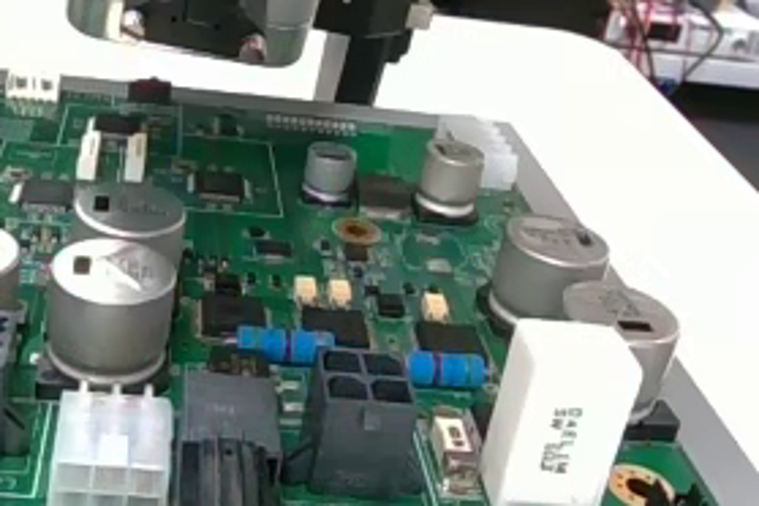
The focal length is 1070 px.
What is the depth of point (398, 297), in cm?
17.6
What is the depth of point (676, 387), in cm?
16.8
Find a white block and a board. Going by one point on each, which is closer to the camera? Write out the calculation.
White block: at (559, 420), depth ≈ 12.4 cm
Board: at (270, 159), depth ≈ 22.9 cm
Depths: 12.4 < 22.9
Answer: white block
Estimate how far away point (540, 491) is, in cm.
12.8
